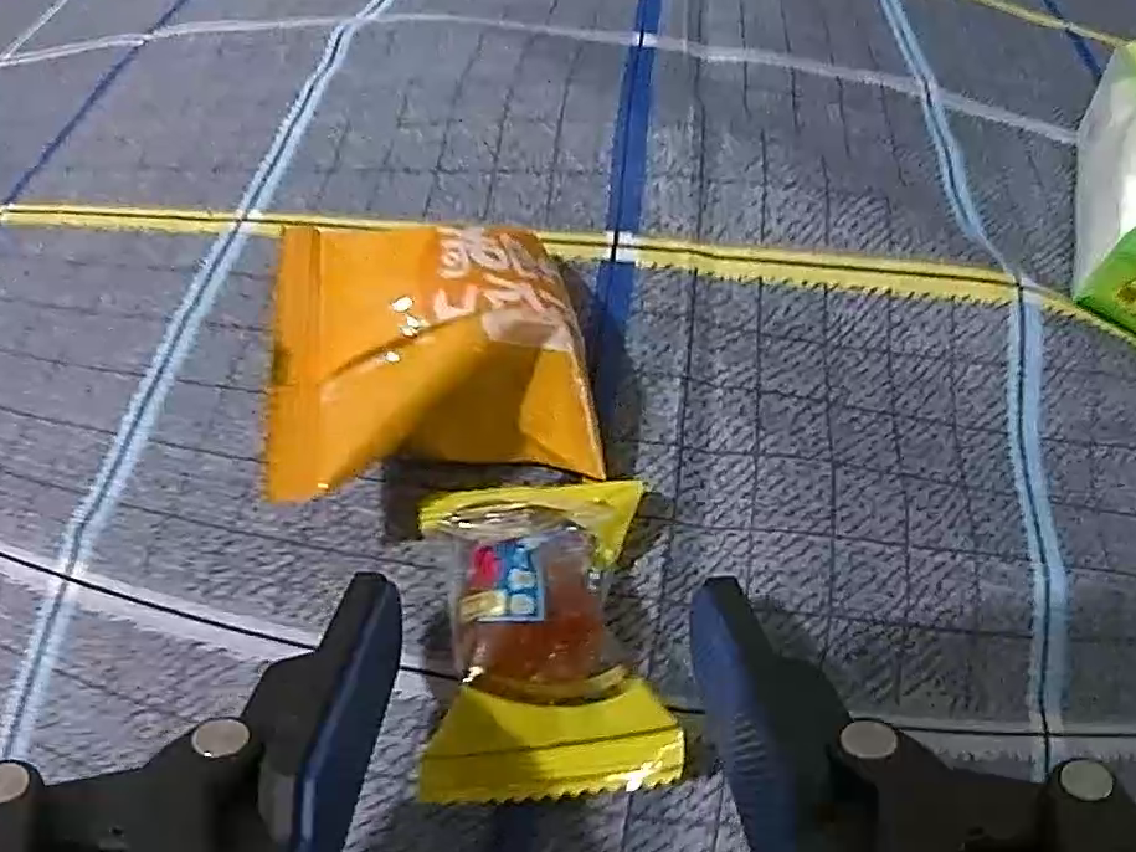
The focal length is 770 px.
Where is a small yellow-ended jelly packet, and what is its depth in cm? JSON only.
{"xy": [553, 716], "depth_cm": 10.5}
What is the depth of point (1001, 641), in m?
0.13
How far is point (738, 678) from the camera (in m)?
0.09
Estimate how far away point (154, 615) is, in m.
0.14
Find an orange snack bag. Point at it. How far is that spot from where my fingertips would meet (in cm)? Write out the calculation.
Where the fingertips would meet: at (547, 600), depth ≈ 12.9 cm
Orange snack bag: at (428, 340), depth ≈ 13.3 cm
Forward = object depth − fingertip depth = 13.3 − 12.9 = 0.4 cm
Right of the fingertips ≈ -2.1 cm
Down from the fingertips ≈ -4.5 cm
Distance = √(forward² + right² + down²) = √(0.4² + (-2.1)² + (-4.5)²) = 5.0 cm
